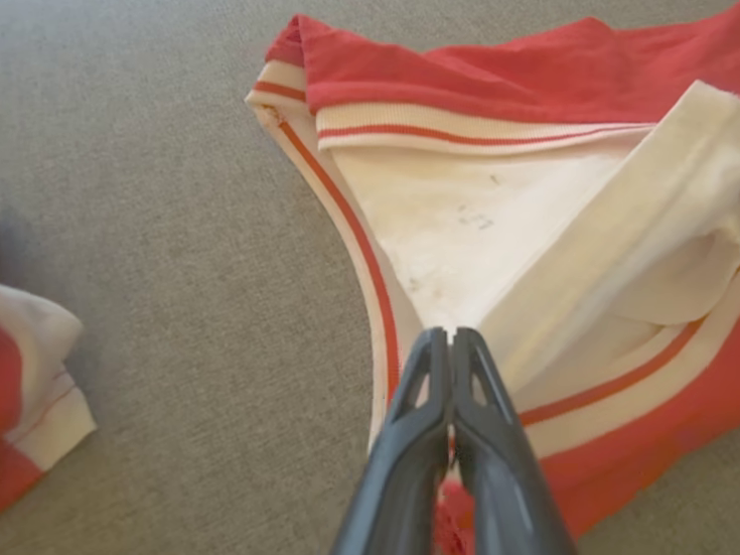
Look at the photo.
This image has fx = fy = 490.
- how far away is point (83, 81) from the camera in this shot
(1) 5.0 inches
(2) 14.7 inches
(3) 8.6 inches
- 3
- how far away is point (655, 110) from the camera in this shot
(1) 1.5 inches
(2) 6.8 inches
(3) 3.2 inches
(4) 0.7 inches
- 2
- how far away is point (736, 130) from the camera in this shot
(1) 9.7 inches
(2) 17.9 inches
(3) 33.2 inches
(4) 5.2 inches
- 4
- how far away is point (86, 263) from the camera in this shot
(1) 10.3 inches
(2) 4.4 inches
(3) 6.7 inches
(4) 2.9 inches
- 3
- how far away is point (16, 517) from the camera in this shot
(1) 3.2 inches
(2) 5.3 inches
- 2
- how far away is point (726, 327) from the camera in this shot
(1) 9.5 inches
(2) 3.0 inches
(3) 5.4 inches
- 3
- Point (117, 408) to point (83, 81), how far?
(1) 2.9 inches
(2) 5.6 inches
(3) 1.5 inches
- 2
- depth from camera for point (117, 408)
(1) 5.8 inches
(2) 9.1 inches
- 1
